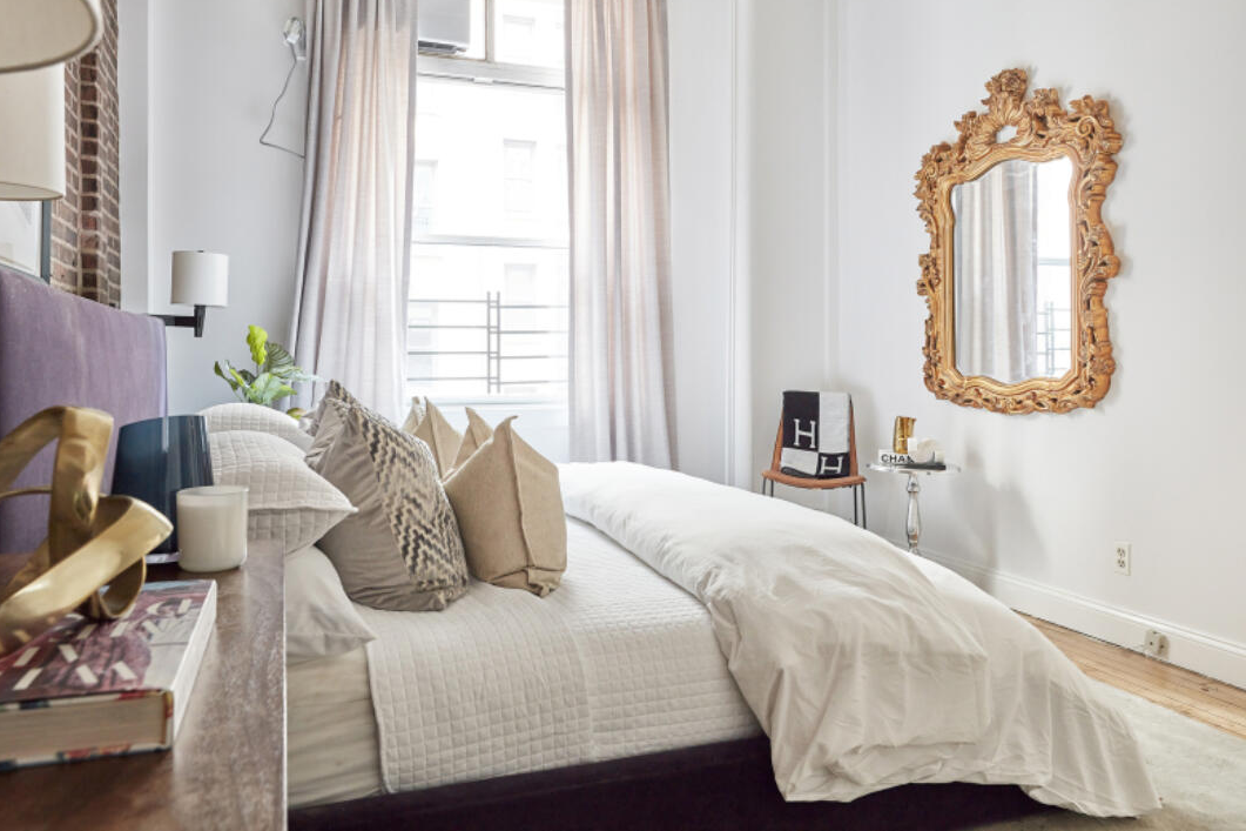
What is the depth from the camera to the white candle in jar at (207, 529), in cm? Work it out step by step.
Edges: (212, 485), (212, 573)
Physical size across the view ≈ 10.3 cm
Apparent size = 573 - 485 = 88 px
Focal length ≈ 900 px
Depth = focal length · physical size / apparent size = 900 · 10.3 / 88 = 105.3 cm
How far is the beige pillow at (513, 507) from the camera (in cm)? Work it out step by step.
Edges: (495, 427), (545, 595)
Physical size across the view ≈ 35.0 cm
Apparent size = √((545 - 495)² + (595 - 427)²) = 175 px
Depth = focal length · physical size / apparent size = 900 · 35.0 / 175 = 180.0 cm
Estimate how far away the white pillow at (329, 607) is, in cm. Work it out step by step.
Edges: (314, 546), (314, 659)
Physical size across the view ≈ 17.7 cm
Apparent size = 659 - 546 = 113 px
Depth = focal length · physical size / apparent size = 900 · 17.7 / 113 = 141.0 cm
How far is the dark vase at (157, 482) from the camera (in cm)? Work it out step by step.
Edges: (152, 418), (152, 563)
Physical size across the view ≈ 19.5 cm
Apparent size = 563 - 418 = 145 px
Depth = focal length · physical size / apparent size = 900 · 19.5 / 145 = 121.0 cm
